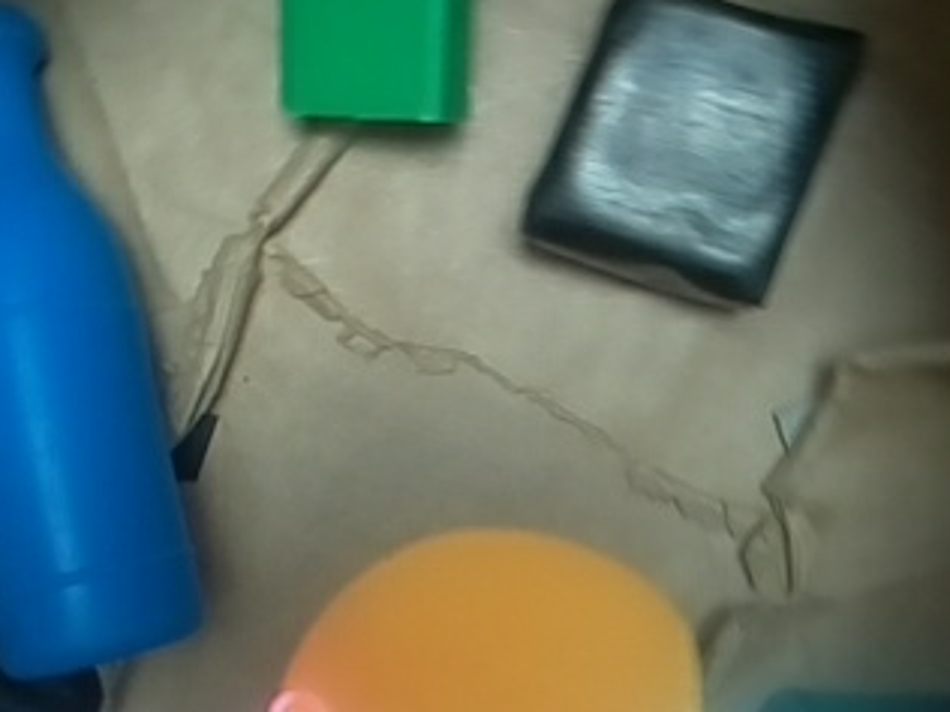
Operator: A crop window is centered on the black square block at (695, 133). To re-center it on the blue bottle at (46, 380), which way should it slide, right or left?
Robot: Left
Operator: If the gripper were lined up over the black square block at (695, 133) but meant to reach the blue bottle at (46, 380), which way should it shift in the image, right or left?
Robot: Left
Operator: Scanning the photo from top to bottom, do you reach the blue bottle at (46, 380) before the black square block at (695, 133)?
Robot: No
